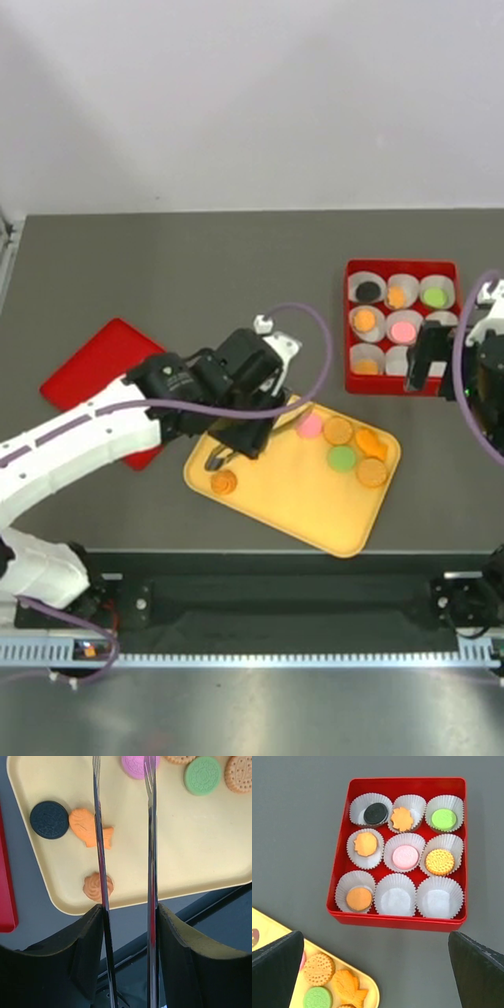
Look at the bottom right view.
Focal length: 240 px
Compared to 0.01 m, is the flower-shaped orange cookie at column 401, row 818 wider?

yes

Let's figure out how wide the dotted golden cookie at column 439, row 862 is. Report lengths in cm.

about 4.7 cm

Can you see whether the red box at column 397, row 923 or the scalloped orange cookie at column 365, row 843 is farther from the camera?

the scalloped orange cookie

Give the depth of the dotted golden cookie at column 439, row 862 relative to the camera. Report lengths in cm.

about 40.1 cm

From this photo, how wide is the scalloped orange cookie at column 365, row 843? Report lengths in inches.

about 1.6 in

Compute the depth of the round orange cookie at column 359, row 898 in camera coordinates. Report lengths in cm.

about 40.1 cm

